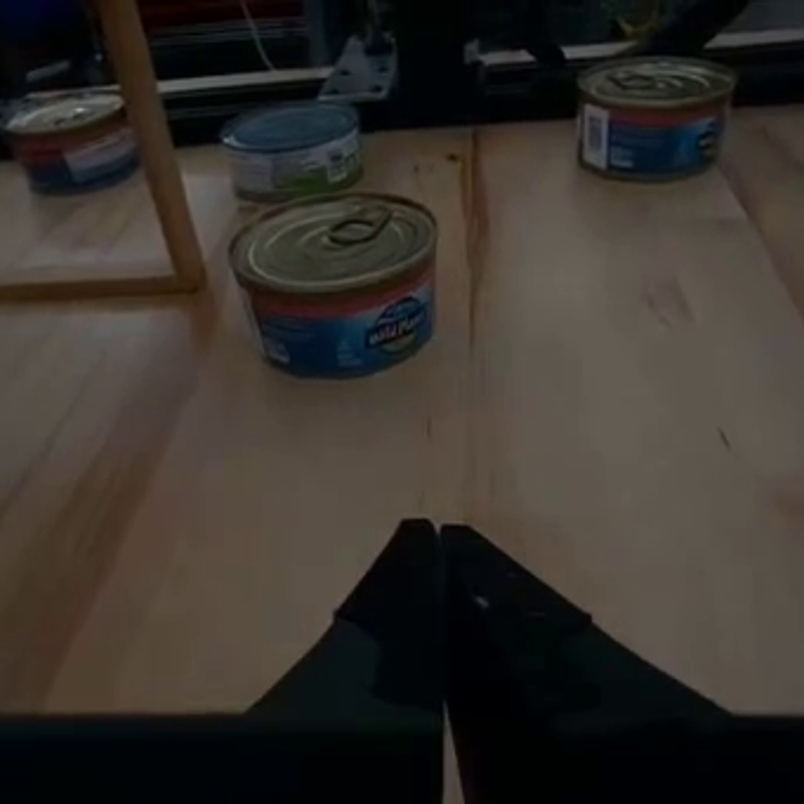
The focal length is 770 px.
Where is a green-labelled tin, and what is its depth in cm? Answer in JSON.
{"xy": [293, 142], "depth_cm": 43.7}
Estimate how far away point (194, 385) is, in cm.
31.2
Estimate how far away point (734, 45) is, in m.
0.523
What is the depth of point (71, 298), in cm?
38.3
